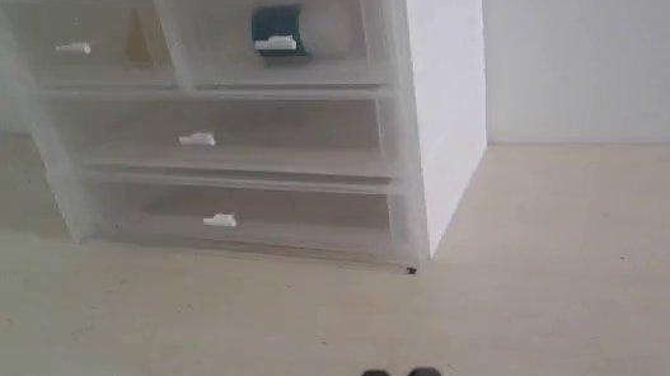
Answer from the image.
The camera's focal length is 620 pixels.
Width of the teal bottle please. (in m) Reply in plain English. The true width of the teal bottle is 0.036 m.
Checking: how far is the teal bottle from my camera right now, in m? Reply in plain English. The teal bottle appears at a camera distance of 0.446 m.
